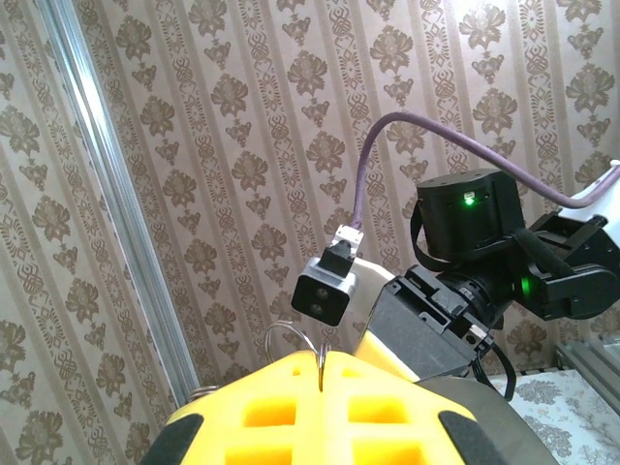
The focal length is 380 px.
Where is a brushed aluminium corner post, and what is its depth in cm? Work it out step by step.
Position in the image: (107, 185)
Endpoints: (107, 203), (135, 193)
Span in the image = sqrt((135 - 107)^2 + (203 - 193)^2) = 30 px
True span: about 5.3 cm
Depth = focal length * true span / span in the image = 380 * 5.3 / 30 = 67.1 cm
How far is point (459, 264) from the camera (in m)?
0.28
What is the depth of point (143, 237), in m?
0.73
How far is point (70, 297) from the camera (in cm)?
57.8
